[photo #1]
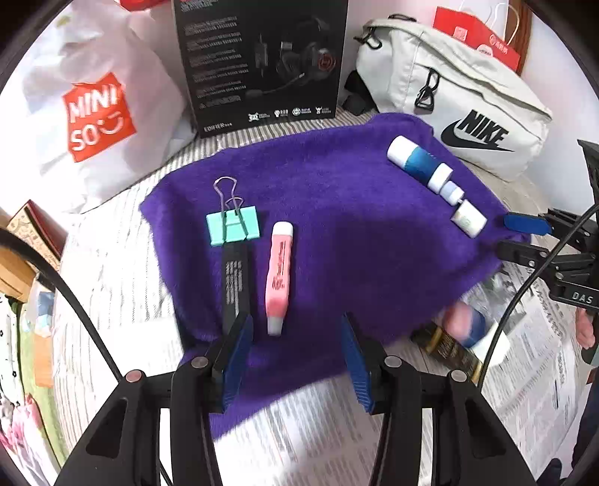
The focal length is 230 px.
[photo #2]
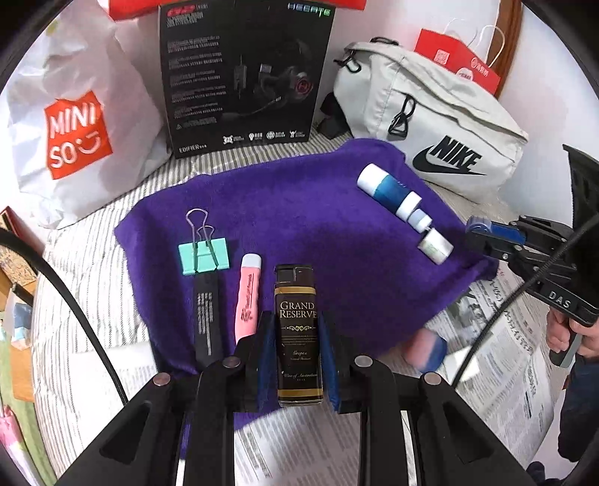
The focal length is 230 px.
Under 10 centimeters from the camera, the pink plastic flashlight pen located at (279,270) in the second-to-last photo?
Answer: Nope
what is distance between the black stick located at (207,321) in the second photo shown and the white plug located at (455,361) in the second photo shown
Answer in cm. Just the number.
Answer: 21.8
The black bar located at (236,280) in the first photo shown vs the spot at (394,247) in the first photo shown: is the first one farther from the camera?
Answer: Nope
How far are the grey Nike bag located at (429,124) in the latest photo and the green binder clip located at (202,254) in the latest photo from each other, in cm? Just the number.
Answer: 33.2
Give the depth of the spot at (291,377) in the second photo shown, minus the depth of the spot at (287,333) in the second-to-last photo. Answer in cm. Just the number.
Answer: -4.8
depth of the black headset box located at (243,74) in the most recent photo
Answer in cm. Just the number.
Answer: 21.0
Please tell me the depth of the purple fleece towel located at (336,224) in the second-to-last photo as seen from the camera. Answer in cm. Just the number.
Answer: 19.6
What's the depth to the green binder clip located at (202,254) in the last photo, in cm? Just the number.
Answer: 18.0
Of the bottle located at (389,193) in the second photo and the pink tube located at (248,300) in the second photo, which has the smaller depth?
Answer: pink tube
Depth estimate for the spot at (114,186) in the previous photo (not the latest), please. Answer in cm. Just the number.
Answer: 21.3
